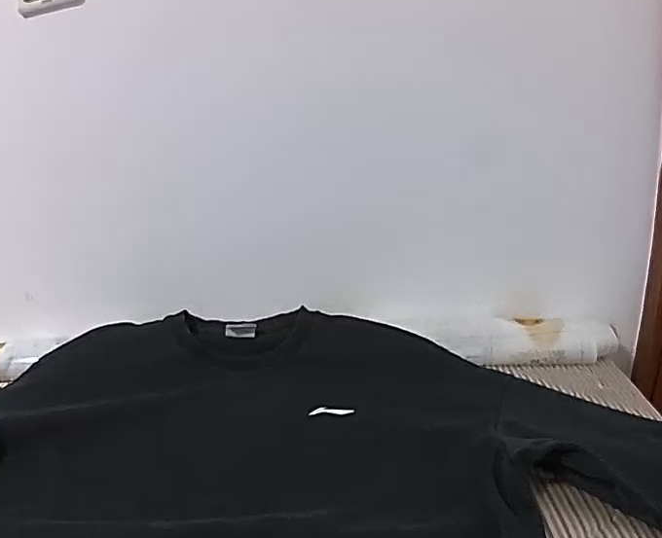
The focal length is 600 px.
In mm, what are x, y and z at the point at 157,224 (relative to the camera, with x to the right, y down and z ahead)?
(-208, -61, 714)

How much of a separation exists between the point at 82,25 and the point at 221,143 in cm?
24.5

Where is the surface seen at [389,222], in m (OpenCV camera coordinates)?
(0.067, -0.055, 0.698)

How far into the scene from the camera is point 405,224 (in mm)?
698

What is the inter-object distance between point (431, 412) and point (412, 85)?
1.197 ft

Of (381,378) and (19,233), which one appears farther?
(19,233)

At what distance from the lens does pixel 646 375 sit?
2.265 feet

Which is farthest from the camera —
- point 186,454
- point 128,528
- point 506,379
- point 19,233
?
point 19,233

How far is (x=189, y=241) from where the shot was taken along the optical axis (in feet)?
2.35

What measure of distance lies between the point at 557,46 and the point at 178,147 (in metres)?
0.45

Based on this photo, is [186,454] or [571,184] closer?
[186,454]

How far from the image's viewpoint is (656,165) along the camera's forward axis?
66.3 centimetres

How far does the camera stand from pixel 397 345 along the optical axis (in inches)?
25.58

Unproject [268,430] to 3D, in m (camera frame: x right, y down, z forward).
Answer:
(-0.058, 0.145, 0.532)

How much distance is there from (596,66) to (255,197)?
428 millimetres

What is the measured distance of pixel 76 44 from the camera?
2.201 ft

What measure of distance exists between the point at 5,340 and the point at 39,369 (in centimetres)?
14.9

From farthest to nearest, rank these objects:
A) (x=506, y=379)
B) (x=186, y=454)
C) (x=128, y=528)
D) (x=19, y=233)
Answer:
(x=19, y=233), (x=506, y=379), (x=186, y=454), (x=128, y=528)

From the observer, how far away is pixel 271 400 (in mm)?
589

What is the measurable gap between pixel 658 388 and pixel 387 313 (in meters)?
0.36

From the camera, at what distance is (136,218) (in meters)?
0.71

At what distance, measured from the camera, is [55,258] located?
72.9 centimetres

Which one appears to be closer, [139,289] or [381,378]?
[381,378]
